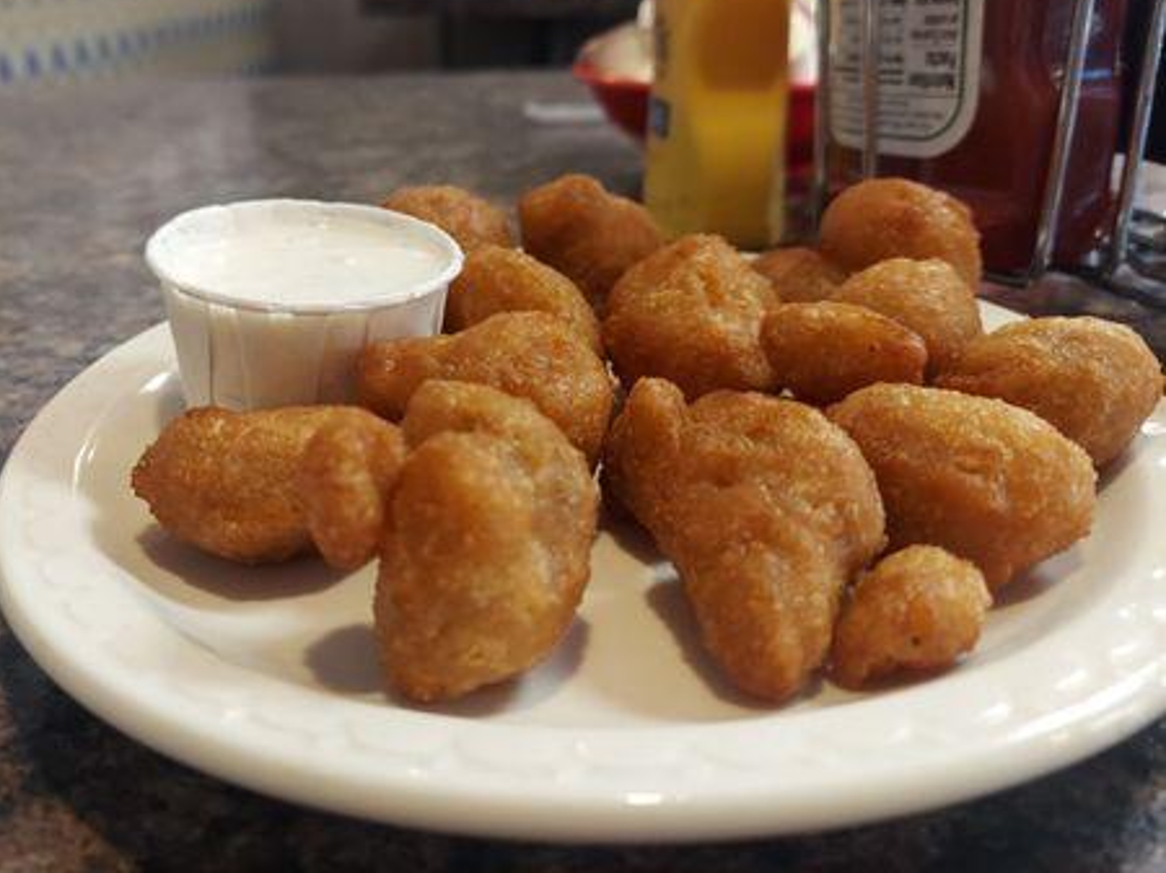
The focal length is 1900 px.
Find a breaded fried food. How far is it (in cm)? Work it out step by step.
Pixel: (750, 521)
Edges: (667, 382), (822, 661)
Span in pixels = √((822 - 667)² + (661 - 382)²) = 319 px
Actual span ≈ 5.1 cm
Distance = focal length · actual span / span in pixels = 1900 · 5.1 / 319 = 30.4 cm
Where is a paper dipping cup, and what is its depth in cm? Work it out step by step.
Pixel: (278, 327)
Edges: (169, 322), (444, 296)
Span in pixels = √((444 - 169)² + (322 - 296)²) = 276 px
Actual span ≈ 5.3 cm
Distance = focal length · actual span / span in pixels = 1900 · 5.3 / 276 = 36.5 cm
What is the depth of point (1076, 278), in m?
0.48
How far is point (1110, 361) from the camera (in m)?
0.34
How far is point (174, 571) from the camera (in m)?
0.33
